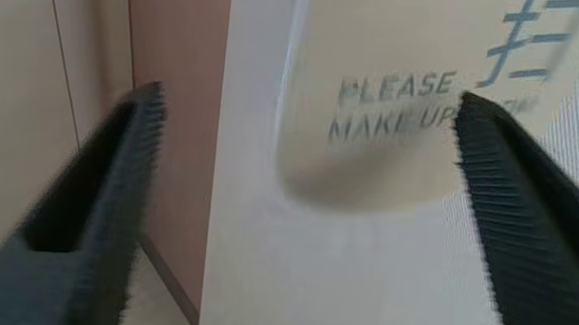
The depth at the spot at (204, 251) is 0.81 metres.
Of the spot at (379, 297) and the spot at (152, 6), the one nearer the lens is the spot at (379, 297).
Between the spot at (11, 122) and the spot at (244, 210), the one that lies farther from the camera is the spot at (11, 122).
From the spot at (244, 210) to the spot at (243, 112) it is 0.09 metres.
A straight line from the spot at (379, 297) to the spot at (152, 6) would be 0.46 metres long.
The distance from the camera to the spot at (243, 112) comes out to 0.33 metres.
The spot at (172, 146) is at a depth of 0.75 metres.
